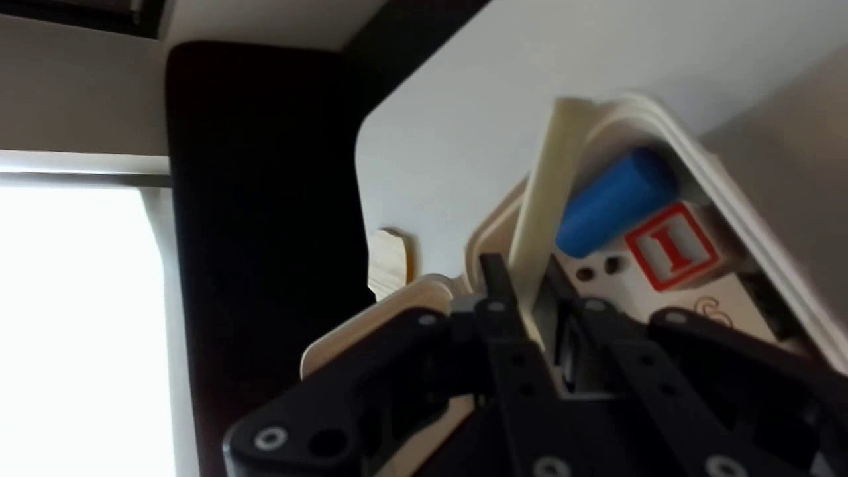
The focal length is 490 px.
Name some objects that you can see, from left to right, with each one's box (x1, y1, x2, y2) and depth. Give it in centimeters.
- black chair: [166, 0, 488, 477], 93.6 cm
- white plastic container: [301, 95, 848, 475], 22.3 cm
- light wooden piece: [368, 229, 414, 301], 45.1 cm
- blue cylinder: [555, 148, 679, 258], 21.9 cm
- light wooden piece: [555, 238, 776, 343], 18.9 cm
- red letter block: [625, 202, 741, 292], 20.0 cm

